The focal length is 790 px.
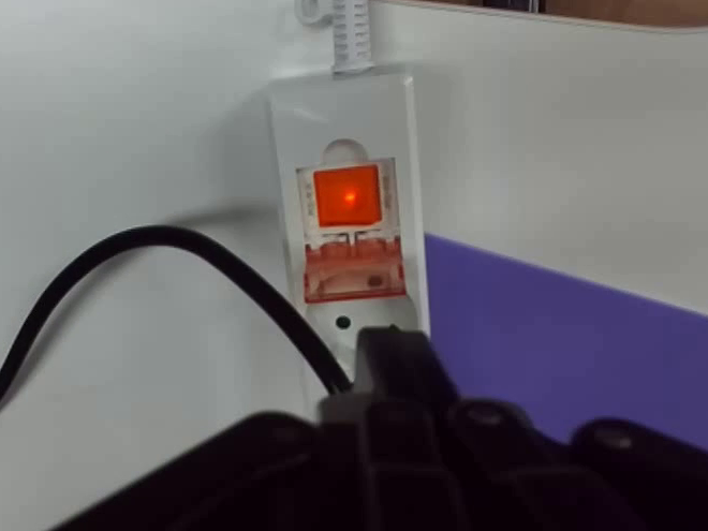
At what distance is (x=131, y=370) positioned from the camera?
1.085 ft

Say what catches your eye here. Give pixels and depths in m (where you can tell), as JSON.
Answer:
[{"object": "black cord", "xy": [155, 235]}, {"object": "see-through red cover", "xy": [356, 274]}, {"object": "switch", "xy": [349, 197], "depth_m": 0.265}]

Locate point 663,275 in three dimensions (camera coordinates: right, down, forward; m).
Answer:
(0.119, 0.004, 0.326)

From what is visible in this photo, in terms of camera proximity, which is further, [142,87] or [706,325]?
[706,325]

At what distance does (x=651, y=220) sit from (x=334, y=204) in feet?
0.428

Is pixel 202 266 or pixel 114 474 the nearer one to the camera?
pixel 202 266

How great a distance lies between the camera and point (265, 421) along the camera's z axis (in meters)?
0.121

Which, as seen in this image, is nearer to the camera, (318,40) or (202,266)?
(318,40)

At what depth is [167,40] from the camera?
0.933ft

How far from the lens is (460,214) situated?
31.4 cm

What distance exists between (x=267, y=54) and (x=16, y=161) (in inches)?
4.21

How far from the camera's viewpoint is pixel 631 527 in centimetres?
9.8

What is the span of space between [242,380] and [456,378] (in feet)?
0.296

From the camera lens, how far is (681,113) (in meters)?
0.305

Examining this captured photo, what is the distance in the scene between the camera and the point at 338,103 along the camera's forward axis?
0.256 m

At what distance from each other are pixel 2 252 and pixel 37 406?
7.3cm

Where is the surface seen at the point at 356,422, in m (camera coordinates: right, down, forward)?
(0.000, 0.026, 0.129)

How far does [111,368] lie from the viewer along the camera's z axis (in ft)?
1.082
